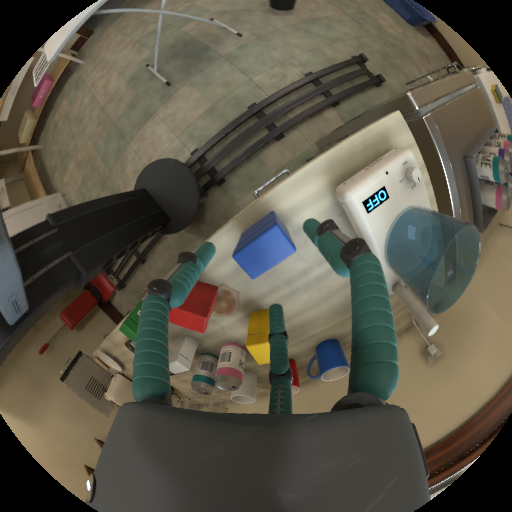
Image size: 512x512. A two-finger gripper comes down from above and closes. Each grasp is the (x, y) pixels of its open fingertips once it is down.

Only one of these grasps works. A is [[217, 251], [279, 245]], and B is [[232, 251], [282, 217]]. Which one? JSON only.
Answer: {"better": "B", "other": "finger_hits_object"}

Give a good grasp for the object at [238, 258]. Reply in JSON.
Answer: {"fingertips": [[249, 219], [278, 266]]}

